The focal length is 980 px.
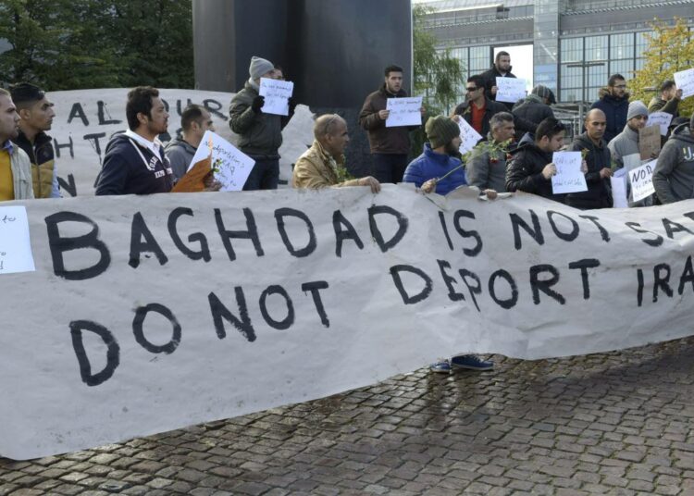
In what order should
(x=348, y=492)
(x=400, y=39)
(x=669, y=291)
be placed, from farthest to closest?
(x=400, y=39) → (x=669, y=291) → (x=348, y=492)

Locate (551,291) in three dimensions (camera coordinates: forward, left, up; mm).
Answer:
(6336, -1325, -280)

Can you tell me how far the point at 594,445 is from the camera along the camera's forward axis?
16.6 feet

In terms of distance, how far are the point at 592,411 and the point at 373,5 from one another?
7046 millimetres

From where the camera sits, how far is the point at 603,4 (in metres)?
77.5

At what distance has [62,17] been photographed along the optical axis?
27.8 meters

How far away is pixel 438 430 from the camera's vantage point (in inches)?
211

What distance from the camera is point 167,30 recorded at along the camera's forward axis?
1228 inches

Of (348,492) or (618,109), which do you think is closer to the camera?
(348,492)

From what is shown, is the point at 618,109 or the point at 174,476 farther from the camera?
the point at 618,109

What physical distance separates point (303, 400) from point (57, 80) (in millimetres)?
23570

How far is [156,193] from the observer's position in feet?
16.4

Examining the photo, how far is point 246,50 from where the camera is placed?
37.3 ft

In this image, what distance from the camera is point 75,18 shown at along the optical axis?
2892cm

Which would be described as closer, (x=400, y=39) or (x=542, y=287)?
(x=542, y=287)

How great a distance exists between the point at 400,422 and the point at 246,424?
87cm

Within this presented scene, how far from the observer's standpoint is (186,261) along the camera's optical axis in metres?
4.91

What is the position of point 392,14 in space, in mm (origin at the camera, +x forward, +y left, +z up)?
(11602, -545, 2779)

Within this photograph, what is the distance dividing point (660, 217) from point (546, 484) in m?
3.28

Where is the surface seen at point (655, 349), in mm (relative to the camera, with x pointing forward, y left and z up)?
(7289, -2306, -757)

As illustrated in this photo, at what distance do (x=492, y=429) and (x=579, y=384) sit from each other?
1.19m

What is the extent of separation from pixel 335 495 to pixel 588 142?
5.09 m

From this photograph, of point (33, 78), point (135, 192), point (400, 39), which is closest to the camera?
point (135, 192)
